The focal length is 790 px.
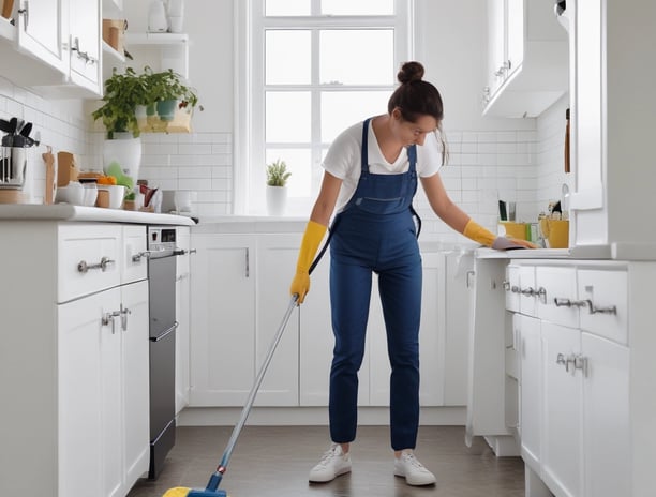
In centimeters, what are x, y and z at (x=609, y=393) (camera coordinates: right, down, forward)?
(64, 33, 179)

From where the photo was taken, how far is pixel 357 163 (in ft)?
9.41

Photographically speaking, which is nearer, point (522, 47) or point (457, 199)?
point (522, 47)

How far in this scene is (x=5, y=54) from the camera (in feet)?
8.54

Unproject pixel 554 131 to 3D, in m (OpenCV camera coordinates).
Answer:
(1.11, -0.58, 3.87)

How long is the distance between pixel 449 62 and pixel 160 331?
7.25 ft

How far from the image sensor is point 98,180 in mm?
2805

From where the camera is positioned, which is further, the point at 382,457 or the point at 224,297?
the point at 224,297

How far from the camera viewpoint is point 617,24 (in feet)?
6.23

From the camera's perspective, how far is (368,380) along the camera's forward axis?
3781 mm

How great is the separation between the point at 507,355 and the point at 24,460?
1.97 metres

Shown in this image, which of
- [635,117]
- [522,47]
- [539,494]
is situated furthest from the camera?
[522,47]

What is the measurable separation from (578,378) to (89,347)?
1.29m

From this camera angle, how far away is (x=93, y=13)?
3.21 metres

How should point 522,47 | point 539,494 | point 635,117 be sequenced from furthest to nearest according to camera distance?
1. point 522,47
2. point 539,494
3. point 635,117

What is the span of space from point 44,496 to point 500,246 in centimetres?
174

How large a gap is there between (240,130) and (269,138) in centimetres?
23

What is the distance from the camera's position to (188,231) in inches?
149

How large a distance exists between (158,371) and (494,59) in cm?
220

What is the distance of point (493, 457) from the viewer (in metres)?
3.25

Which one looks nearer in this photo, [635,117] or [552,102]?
[635,117]

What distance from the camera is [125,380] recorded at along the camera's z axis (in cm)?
248

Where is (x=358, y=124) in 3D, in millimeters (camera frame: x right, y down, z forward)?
(113, -456, 2904)
